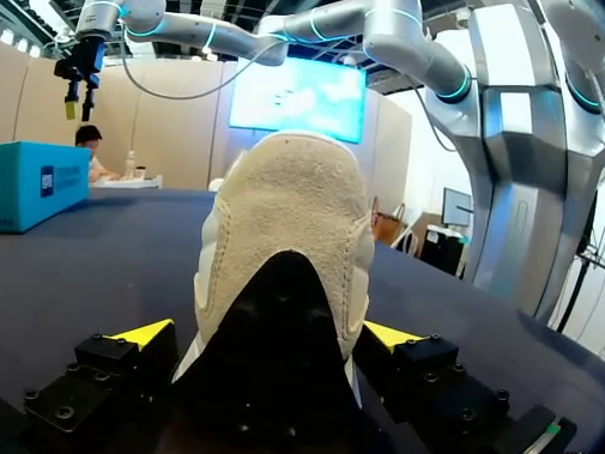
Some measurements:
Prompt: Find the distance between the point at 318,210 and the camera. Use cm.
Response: 7.4 cm

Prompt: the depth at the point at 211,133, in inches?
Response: 81.7 in

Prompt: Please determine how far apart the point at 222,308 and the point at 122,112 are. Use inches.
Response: 104.2 in

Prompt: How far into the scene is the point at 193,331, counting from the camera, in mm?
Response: 150 mm

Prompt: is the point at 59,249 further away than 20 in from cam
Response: no

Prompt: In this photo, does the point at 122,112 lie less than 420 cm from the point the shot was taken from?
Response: yes

